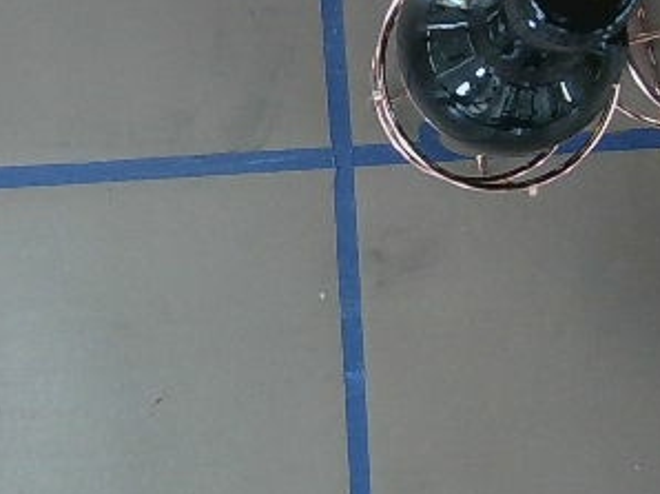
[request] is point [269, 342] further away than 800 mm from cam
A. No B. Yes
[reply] A. No
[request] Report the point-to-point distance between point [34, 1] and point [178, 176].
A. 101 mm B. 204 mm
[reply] A. 101 mm
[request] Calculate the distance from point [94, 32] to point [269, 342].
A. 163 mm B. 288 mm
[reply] A. 163 mm
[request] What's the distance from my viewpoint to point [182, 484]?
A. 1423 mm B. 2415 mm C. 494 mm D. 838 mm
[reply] C. 494 mm
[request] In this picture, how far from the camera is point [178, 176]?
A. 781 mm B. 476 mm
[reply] B. 476 mm
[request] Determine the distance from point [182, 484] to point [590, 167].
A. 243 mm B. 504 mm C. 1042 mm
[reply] A. 243 mm
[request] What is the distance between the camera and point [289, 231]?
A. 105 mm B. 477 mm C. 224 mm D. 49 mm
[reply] B. 477 mm
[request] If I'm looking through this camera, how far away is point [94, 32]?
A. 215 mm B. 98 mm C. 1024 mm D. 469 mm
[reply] D. 469 mm
